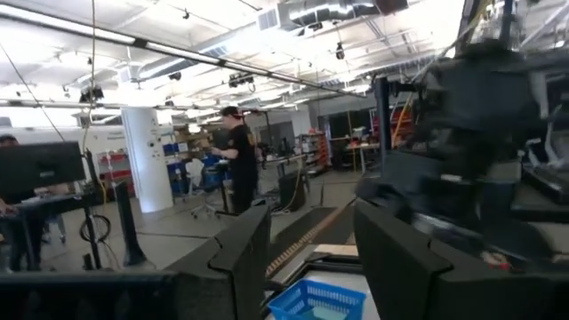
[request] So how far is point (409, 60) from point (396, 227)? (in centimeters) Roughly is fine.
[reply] 597cm
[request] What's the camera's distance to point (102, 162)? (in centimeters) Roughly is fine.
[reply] 487cm
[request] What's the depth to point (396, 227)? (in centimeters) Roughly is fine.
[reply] 8cm
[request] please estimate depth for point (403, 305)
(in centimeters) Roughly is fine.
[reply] 7cm
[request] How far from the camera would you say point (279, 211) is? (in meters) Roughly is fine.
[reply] 4.38m
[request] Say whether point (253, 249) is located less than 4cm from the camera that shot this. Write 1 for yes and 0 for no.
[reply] 0
